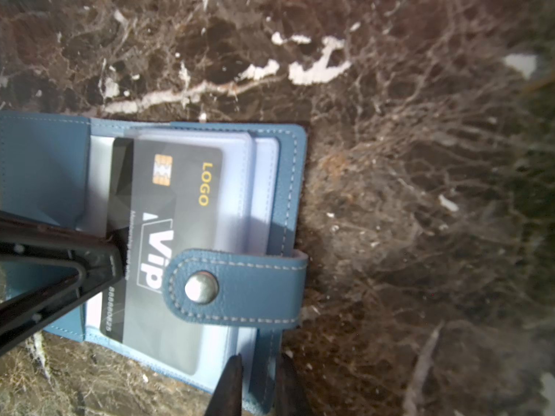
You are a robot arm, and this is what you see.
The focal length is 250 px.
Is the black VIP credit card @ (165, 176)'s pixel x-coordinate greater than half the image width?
no
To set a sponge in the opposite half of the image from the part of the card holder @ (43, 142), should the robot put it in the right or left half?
right
